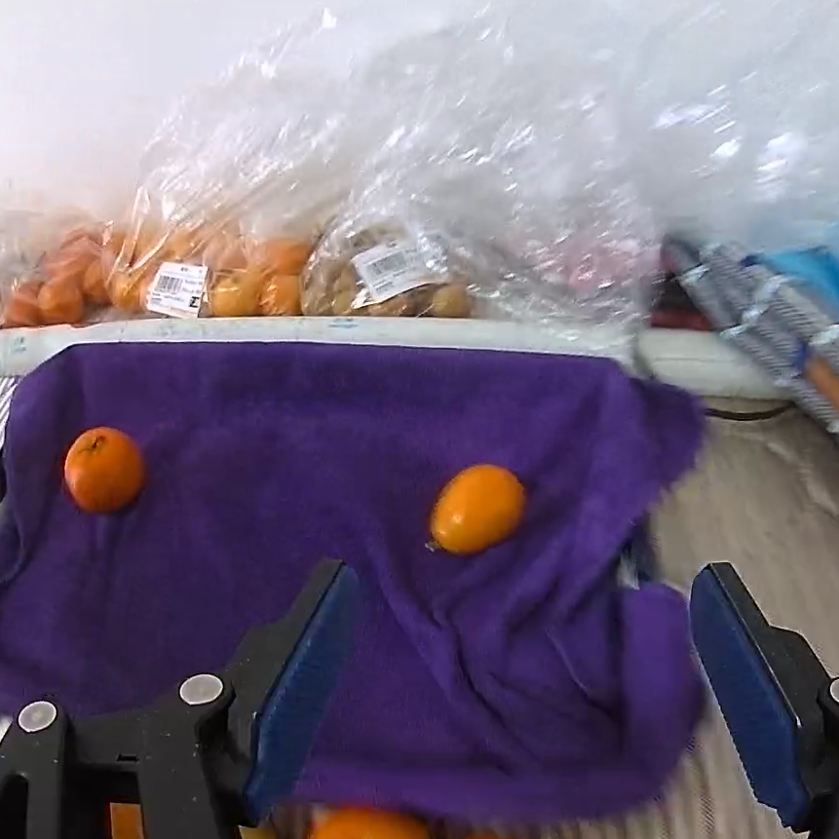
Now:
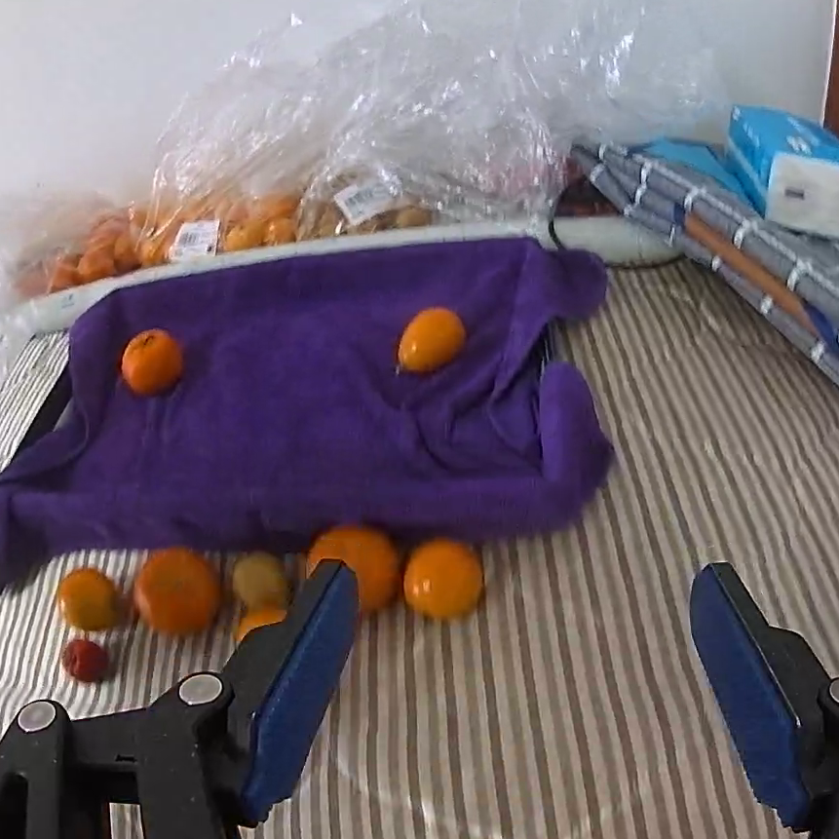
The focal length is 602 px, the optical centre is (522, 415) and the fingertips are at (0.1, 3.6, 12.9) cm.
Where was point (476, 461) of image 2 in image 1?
[535, 706]
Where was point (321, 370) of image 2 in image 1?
[325, 522]
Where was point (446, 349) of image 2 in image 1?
[499, 525]
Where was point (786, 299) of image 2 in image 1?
out of view
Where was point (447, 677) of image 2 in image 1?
out of view
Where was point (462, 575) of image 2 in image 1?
out of view
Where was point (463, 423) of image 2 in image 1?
[518, 646]
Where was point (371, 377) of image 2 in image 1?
[394, 549]
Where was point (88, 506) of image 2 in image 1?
[18, 674]
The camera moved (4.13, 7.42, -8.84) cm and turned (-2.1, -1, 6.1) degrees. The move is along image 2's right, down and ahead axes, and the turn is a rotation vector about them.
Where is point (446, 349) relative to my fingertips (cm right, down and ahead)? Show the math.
Match in image 1: (499, 525)
Lens distortion: small
Without the rotation = (499, 525) rotated by (2.1, 1, -6.1) degrees = (520, 504)
Parallax in y = 504 - 349 = 155 px
Pixels from centre = 504 - 415 = 89 px
Depth = (focal length * move down - pixels from centre * move ahead) / parallax = (602 * 7.42 - 89 * (-8.84)) / 155 = (4466.84 - (-786.76)) / 155 = 5253.6 / 155 = 33.9 cm
Right of the camera = (x - centre x) * depth / focal length = (446 - 522) * 33.9 / 602 = -4.3 cm
Down from the camera = (y - centre y) * depth / focal length = (349 - 415) * 33.9 / 602 = -3.7 cm
From the fingertips = (right, down, depth) - fingertips = (-4.3, -3.7, 33.9) - (0.1, 3.6, 12.9) = (-4.4, -7.3, 21.0) cm
Would closing now pinch that exact spot? no
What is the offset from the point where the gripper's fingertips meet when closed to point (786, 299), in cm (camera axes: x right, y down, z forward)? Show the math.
Match in image 1: out of view, so can't triangulate
Depth ~ 32.1 cm
Right of the camera ~ 15.3 cm
Down from the camera ~ -6.7 cm
From the fingertips = (right, down, depth) - fingertips = (15.3, -6.7, 32.1) - (0.1, 3.6, 12.9) = (15.2, -10.3, 19.2) cm
Would closing now pinch that exact spot? no
